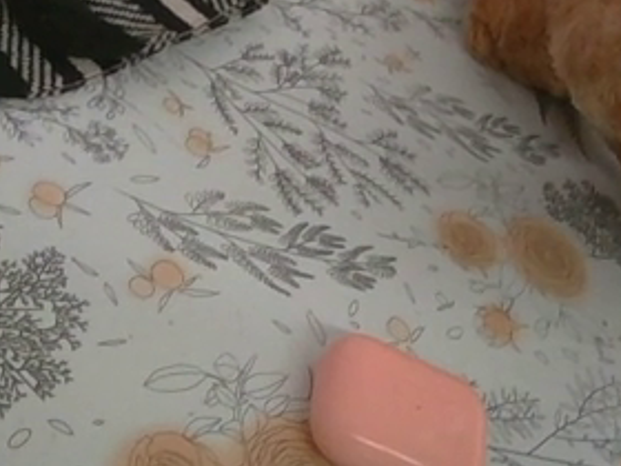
Please report the distance between the lens and the point at (x=322, y=56). Answer: Around 39.8 cm.
Which has the larger distance to the camera, the point at (x=327, y=336) or the point at (x=489, y=47)? Answer: The point at (x=489, y=47).
need distance the point at (x=156, y=38) to the point at (x=489, y=47) Answer: Around 19.0 cm.
Compare the depth of the point at (x=371, y=194) and the point at (x=460, y=385). Which is farther? Answer: The point at (x=371, y=194).
From where this photo was taken, how far away is the point at (x=156, y=38)? Answer: Around 32.4 cm.
